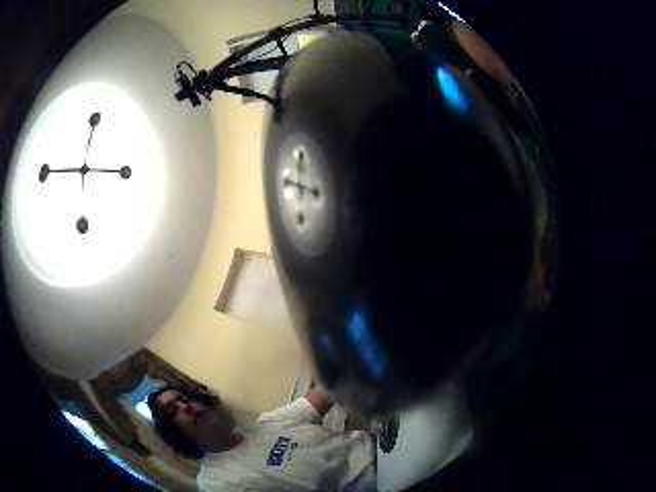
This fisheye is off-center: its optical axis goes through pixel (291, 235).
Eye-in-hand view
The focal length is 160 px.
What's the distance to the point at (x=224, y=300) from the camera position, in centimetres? 303.5 centimetres.
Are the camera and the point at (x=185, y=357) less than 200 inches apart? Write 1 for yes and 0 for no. 1
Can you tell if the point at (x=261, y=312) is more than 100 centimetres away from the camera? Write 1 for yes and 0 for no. 1
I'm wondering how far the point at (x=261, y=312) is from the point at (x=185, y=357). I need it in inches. 66.0 inches.
